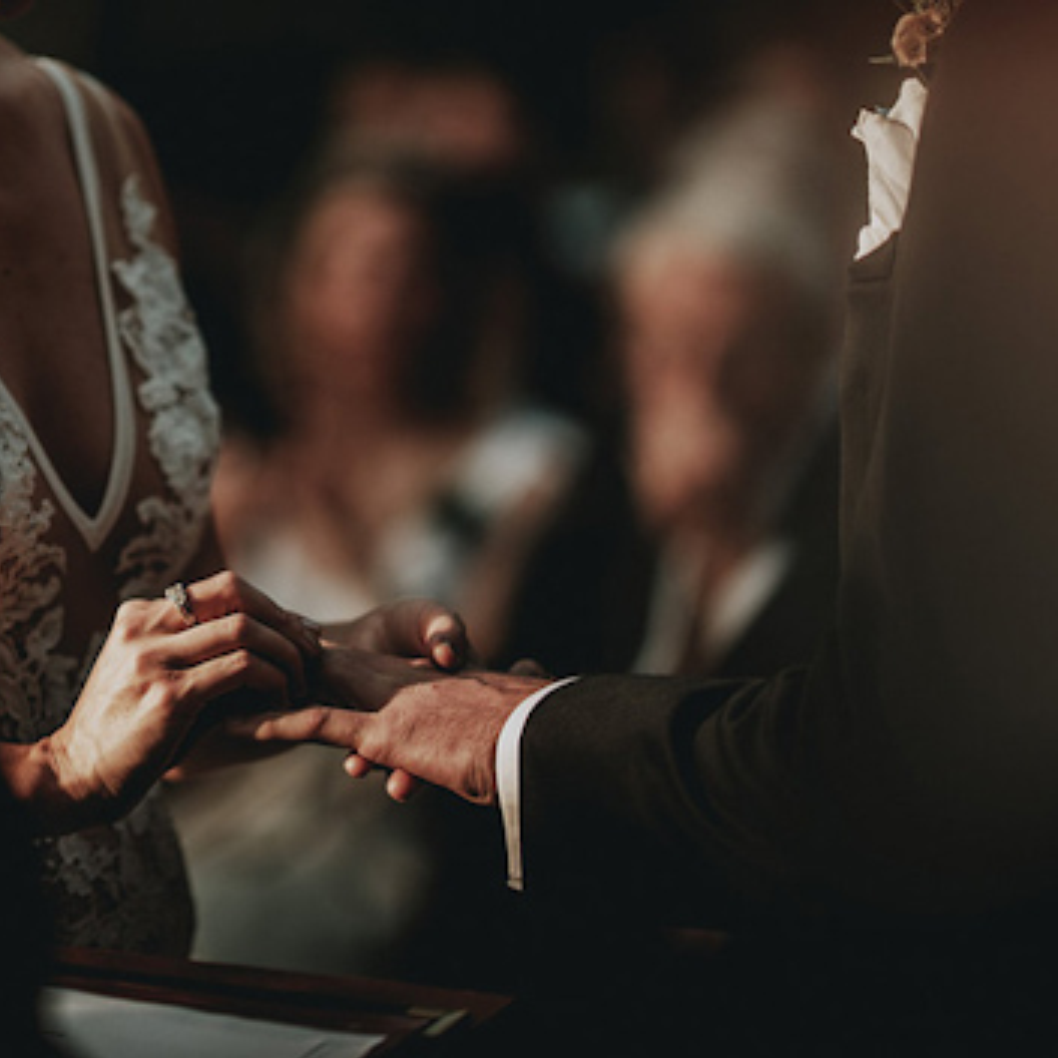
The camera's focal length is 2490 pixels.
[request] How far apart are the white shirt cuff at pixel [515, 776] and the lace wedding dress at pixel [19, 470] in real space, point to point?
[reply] 1.0 feet
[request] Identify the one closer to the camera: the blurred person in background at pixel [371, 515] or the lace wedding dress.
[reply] the lace wedding dress
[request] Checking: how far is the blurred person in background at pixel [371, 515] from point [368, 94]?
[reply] 1.3 feet
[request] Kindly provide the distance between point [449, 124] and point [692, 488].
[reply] 1.5 feet
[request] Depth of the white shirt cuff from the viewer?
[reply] 3.9 feet
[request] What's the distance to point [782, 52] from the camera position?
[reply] 6.7 feet
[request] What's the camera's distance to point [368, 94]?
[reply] 7.4 feet
